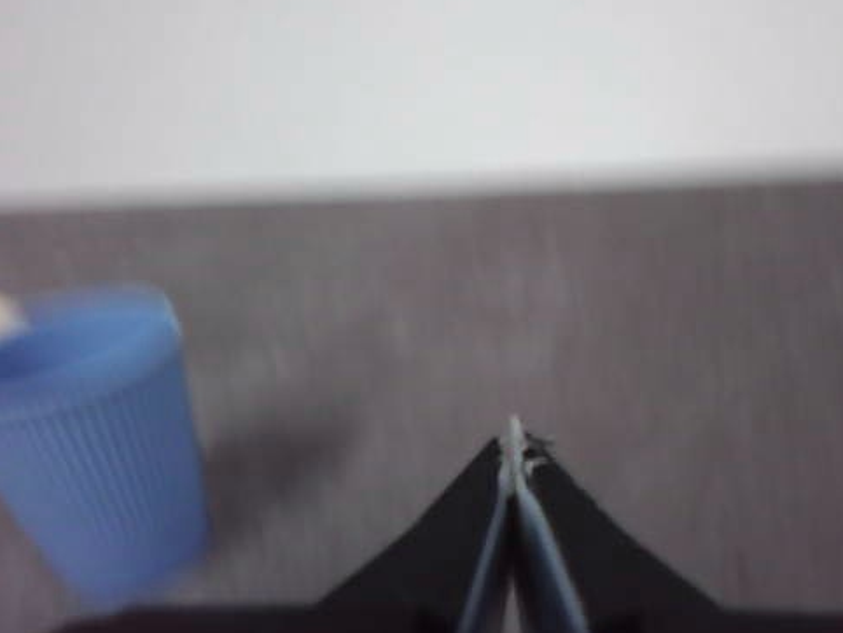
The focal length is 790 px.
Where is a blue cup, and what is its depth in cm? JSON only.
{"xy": [70, 408], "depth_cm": 25.2}
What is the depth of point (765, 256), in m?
0.559
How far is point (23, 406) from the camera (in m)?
0.245
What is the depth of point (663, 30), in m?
0.687
